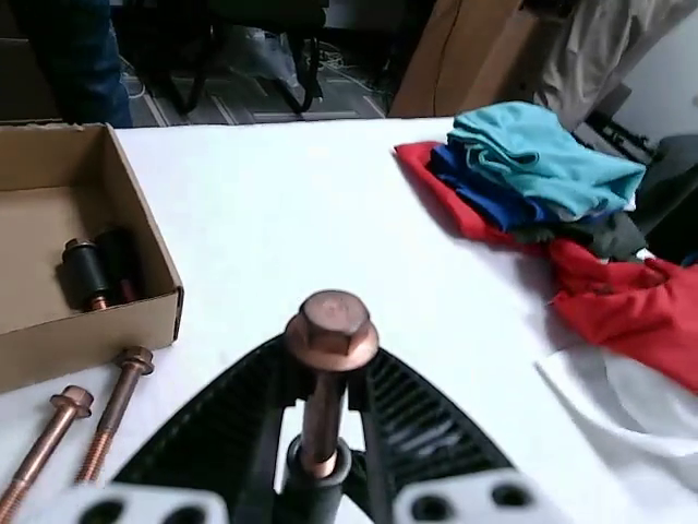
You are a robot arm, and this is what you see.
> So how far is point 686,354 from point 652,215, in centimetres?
Roughly 167.6 cm.
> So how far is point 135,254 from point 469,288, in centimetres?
Roughly 26.0 cm.
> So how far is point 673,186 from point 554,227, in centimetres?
Roughly 177.4 cm.
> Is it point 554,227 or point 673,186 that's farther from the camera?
Looks like point 673,186.
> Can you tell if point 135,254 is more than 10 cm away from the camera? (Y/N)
Y
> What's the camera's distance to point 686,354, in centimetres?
The depth is 34.5 cm.
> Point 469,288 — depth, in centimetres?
41.6 cm, roughly.
